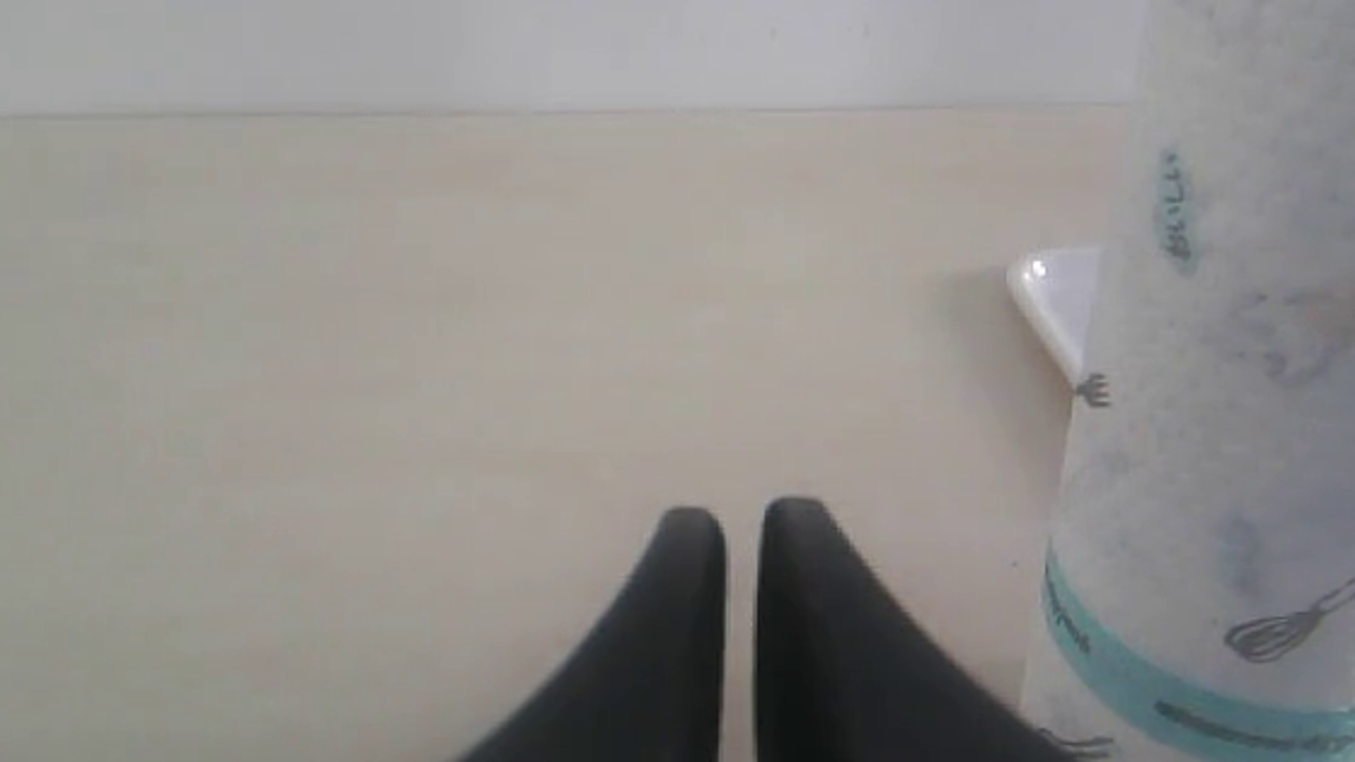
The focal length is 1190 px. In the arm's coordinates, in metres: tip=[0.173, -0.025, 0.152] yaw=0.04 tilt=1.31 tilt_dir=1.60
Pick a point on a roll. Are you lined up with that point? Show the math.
Roll: at (1290, 356)
Spot straight below the gripper: below the image
Gap right in the image ≈ 0.089 m
Gap up in the image ≈ 0.078 m
Image right, in the arm's axes = (cos(yaw), sin(yaw)) = (cos(0.04), sin(0.04)) = (0.999, 0.040)
Image up, in the arm's axes = (-sin(yaw), cos(yaw)) = (-0.040, 0.999)
Move = gap right · image right + gap up · image up = 0.089 · (0.999, 0.040) + 0.078 · (-0.040, 0.999) = (0.086, 0.081) m
Goal = tip + move = (0.173, -0.025) + (0.086, 0.081) = (0.259, 0.056) m
Distance to move = √(0.086² + 0.081²) = 0.118 m
Lined up (within 0.02 m)? 0.118 ≥ 0.02, so no
